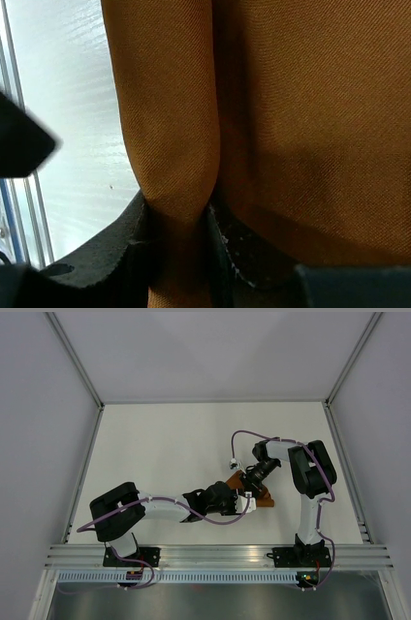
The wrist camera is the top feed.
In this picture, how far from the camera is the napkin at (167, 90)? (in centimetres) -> 12 centimetres
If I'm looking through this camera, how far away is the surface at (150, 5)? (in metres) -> 0.11 metres
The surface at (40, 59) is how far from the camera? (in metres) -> 0.22 metres
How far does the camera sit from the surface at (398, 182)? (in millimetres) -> 106 millimetres
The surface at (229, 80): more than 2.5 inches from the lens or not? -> yep
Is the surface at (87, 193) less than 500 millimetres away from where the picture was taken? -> yep
